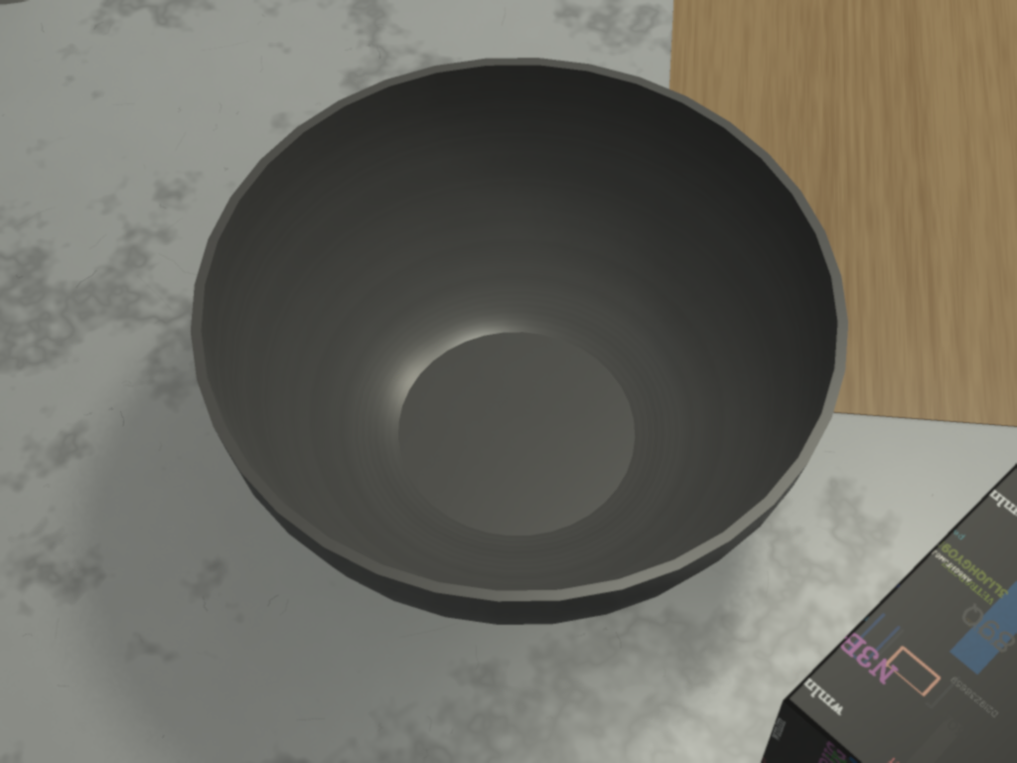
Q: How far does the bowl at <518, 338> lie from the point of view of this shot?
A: about 60.0 cm
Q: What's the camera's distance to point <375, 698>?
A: about 53.7 cm
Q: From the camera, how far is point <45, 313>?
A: about 60.9 cm
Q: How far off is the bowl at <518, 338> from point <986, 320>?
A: about 15.7 cm
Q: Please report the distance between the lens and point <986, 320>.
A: about 61.0 cm
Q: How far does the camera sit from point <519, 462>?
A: about 57.5 cm
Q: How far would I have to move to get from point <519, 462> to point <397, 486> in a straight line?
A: about 3.9 cm
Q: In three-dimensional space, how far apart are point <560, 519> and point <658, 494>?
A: about 3.1 cm
